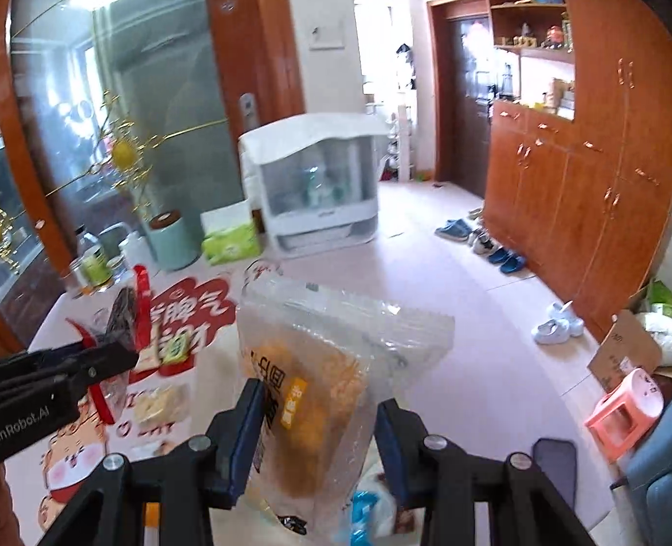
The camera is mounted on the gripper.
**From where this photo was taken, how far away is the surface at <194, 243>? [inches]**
27.7

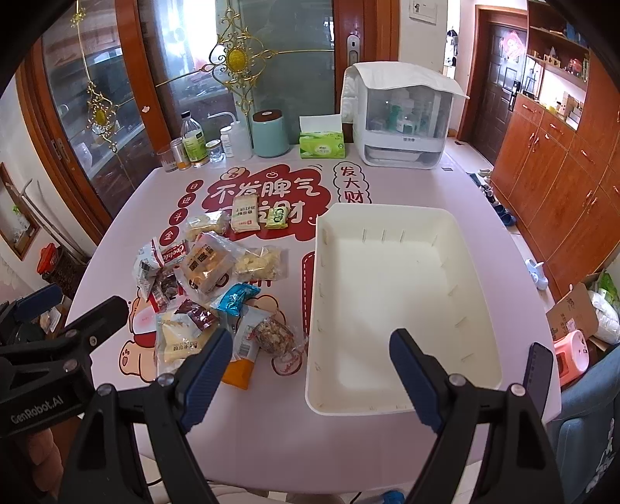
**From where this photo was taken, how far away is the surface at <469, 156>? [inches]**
83.1

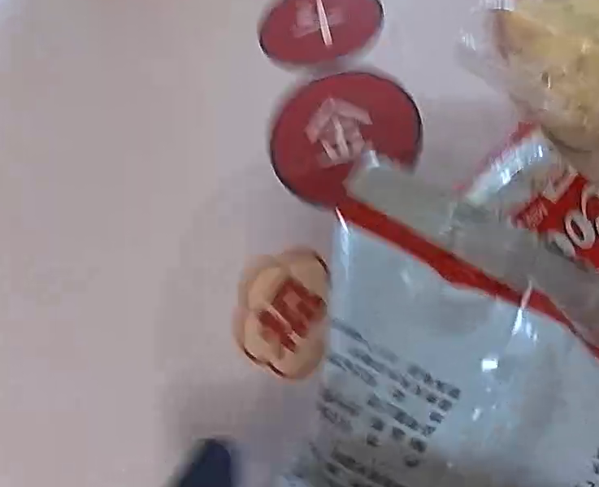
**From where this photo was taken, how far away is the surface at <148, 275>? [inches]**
6.9

